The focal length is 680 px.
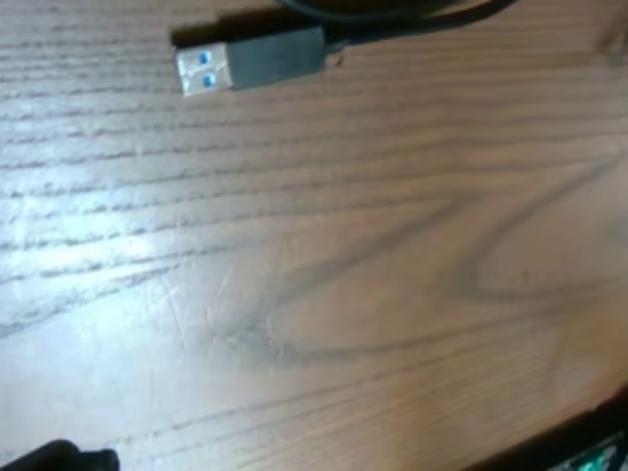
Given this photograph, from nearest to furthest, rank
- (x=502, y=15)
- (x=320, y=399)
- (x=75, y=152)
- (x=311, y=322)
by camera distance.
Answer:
(x=75, y=152) → (x=502, y=15) → (x=311, y=322) → (x=320, y=399)

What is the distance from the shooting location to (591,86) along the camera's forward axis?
252 mm

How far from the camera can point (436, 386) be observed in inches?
12.58

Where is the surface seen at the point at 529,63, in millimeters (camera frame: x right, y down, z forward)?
(77, -61, 231)

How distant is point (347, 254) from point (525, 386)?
177 millimetres

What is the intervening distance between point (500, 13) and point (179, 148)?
0.362 ft

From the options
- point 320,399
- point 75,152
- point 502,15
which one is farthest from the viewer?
point 320,399

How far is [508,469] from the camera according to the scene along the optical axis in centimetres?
39.3

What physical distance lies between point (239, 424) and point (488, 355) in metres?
0.128

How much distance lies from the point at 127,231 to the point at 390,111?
0.287 feet

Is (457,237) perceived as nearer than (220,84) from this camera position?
No

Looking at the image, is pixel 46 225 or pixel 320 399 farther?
pixel 320 399

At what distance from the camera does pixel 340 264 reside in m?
0.245

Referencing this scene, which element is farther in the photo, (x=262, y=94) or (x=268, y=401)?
(x=268, y=401)

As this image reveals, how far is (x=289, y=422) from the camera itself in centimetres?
28.3

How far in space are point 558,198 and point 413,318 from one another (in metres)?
0.082

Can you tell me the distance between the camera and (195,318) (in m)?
0.230

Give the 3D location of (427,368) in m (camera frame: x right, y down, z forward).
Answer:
(0.053, 0.061, 0.307)

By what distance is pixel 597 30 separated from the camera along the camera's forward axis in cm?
23.6

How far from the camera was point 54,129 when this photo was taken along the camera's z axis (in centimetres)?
17.6

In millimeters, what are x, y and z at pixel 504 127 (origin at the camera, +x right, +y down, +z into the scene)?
(71, -40, 243)

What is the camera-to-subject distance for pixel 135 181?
0.634 ft

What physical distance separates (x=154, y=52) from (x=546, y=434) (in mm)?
345
